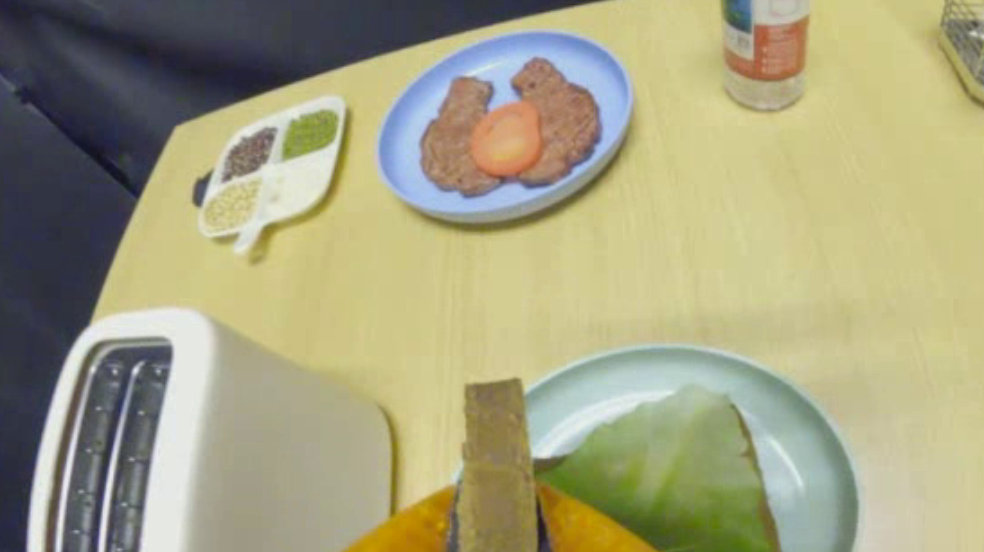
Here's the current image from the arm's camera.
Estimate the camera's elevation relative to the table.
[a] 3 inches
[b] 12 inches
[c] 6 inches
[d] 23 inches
b
